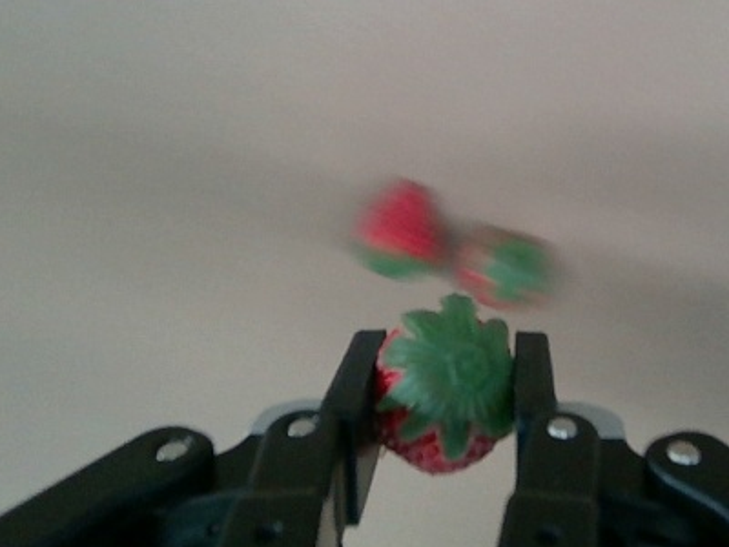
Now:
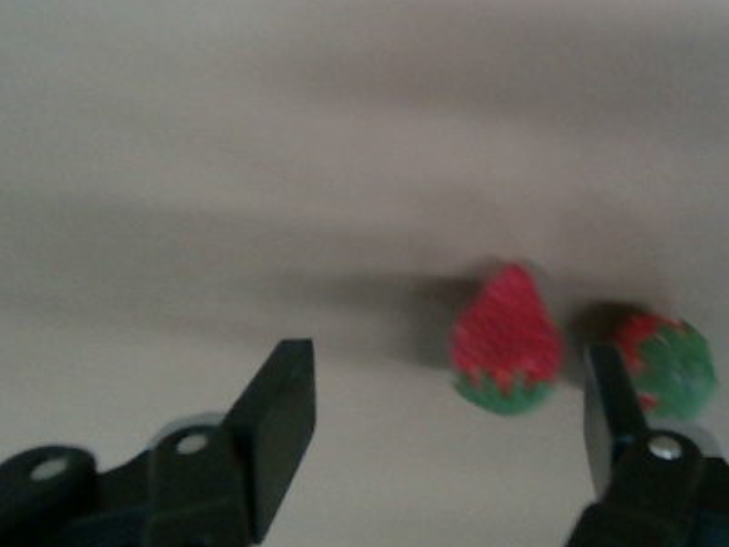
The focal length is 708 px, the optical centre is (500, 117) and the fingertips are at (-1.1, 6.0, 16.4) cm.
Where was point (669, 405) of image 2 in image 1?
[505, 288]
